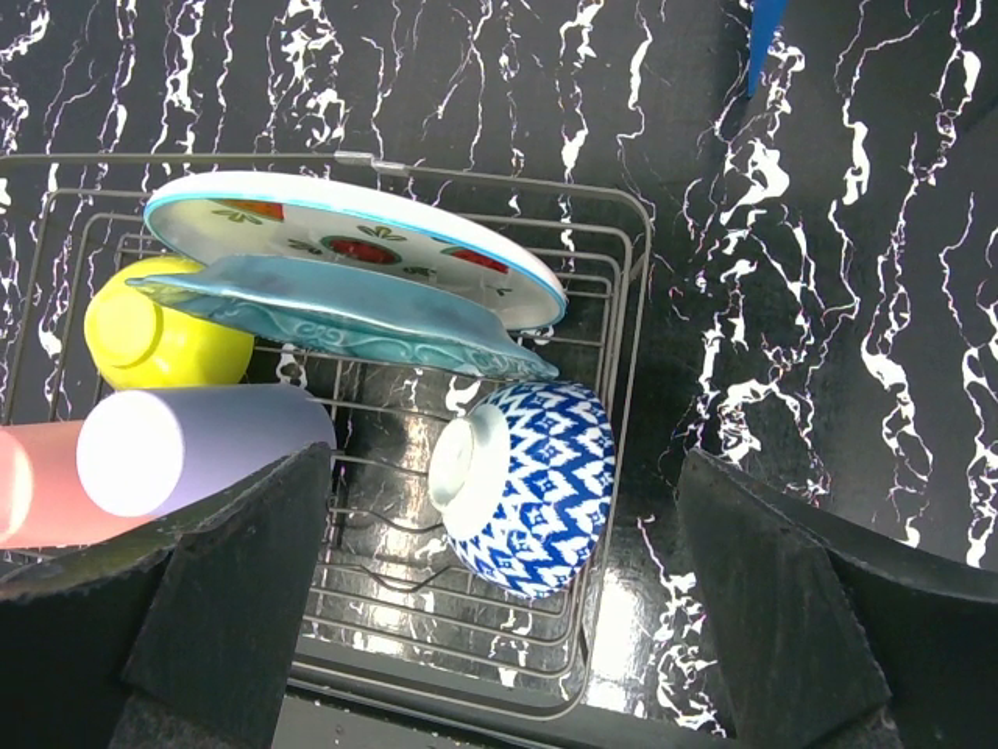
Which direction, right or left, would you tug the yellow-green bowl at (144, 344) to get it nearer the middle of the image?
right
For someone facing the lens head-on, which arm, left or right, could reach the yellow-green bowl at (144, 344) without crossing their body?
right
